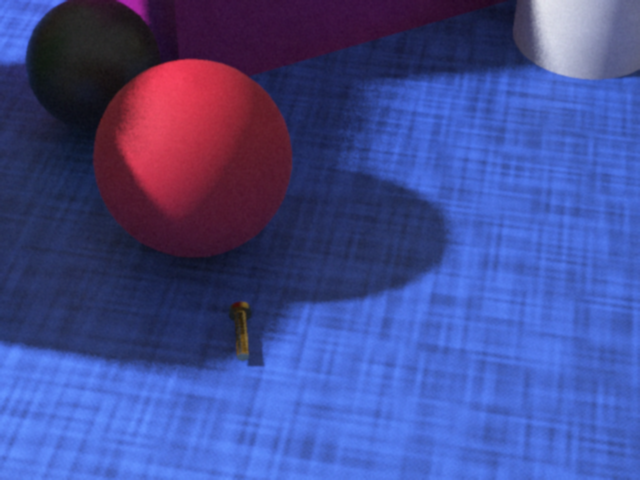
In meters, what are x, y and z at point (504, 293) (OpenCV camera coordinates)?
(0.063, 0.018, 0.430)

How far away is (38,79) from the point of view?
46.3cm

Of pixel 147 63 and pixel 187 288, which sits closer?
pixel 187 288

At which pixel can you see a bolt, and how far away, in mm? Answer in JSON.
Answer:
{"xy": [240, 319], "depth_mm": 412}

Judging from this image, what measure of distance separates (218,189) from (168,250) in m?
0.033

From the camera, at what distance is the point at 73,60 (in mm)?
455

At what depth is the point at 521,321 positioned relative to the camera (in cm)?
42.1

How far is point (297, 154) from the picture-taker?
48.2 centimetres

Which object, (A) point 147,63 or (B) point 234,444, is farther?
(A) point 147,63

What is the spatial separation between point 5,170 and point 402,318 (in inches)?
6.42

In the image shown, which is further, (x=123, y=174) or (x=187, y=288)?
(x=187, y=288)

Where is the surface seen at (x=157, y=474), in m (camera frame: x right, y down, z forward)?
(-0.048, 0.070, 0.374)

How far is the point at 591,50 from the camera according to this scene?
50.9 centimetres

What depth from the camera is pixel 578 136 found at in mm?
492

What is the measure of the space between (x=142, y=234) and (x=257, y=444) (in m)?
0.081

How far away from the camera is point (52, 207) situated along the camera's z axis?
458 millimetres

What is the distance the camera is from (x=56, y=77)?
1.502 feet

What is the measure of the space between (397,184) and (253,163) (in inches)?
3.31
